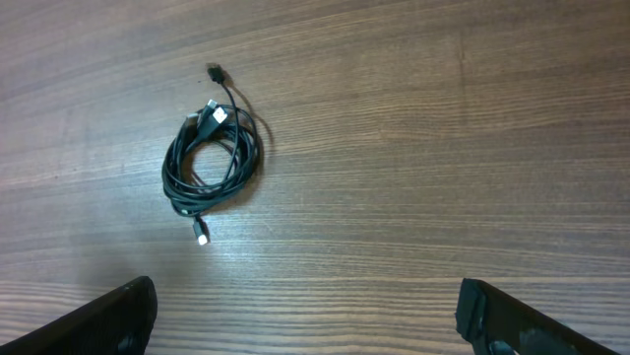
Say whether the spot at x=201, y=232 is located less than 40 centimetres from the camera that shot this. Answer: yes
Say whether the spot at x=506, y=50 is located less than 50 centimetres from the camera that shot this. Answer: yes
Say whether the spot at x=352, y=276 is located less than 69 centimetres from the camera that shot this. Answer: yes
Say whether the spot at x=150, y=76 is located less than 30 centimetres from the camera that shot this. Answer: no
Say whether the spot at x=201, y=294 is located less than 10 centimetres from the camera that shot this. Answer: no
